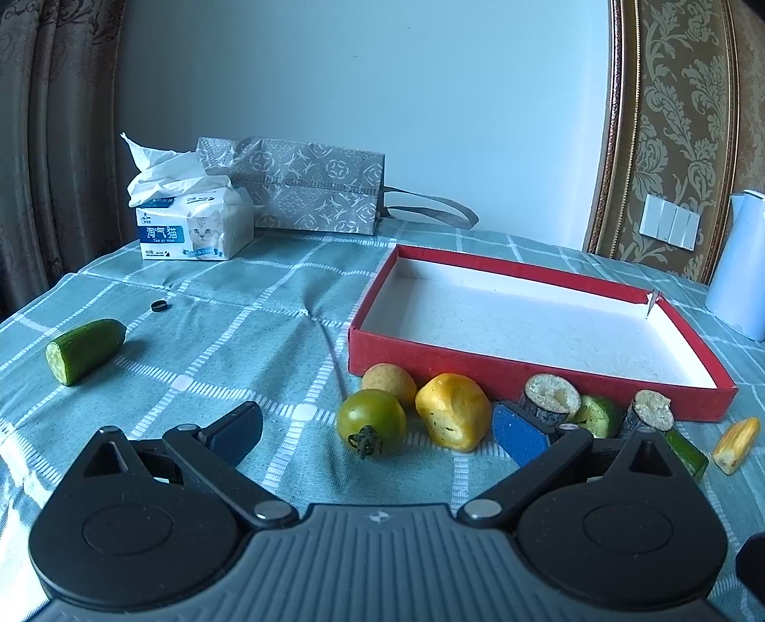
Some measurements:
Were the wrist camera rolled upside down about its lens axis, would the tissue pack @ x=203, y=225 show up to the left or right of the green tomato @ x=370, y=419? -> right
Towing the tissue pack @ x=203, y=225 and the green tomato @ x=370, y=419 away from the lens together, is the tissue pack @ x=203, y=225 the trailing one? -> no
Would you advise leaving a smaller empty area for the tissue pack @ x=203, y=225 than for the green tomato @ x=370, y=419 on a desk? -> no
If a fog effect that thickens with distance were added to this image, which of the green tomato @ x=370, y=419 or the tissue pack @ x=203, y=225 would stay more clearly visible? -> the green tomato
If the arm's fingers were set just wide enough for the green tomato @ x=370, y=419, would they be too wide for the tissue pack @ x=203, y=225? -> no
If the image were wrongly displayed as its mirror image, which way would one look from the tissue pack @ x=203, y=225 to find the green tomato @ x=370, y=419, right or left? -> left
